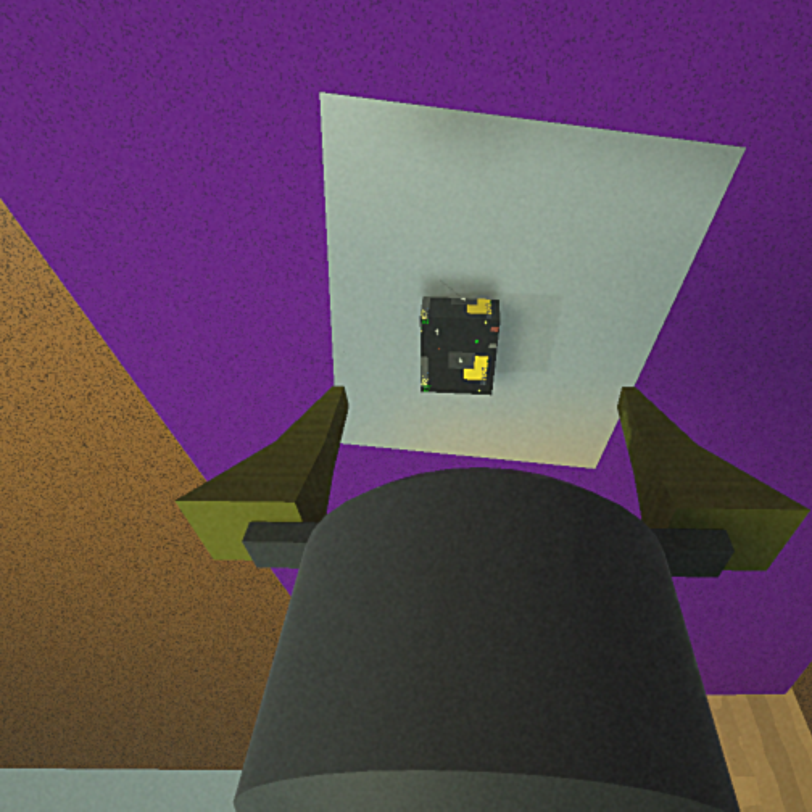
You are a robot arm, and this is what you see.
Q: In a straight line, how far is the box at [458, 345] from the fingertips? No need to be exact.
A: 16 cm.
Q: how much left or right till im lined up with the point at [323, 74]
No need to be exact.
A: 8 cm left.
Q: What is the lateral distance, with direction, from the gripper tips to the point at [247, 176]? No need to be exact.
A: 13 cm left.
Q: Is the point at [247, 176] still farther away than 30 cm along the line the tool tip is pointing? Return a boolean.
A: False
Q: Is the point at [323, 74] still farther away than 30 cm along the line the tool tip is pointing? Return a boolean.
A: False
